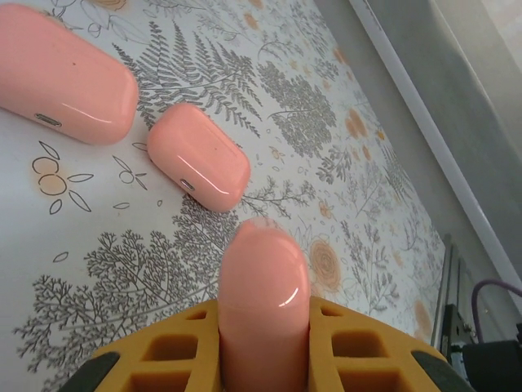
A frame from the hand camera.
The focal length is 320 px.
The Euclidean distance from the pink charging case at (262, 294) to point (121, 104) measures 4.3 inches.
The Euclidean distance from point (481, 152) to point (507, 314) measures 12.4 inches.
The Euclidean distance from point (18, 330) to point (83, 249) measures 1.3 inches.
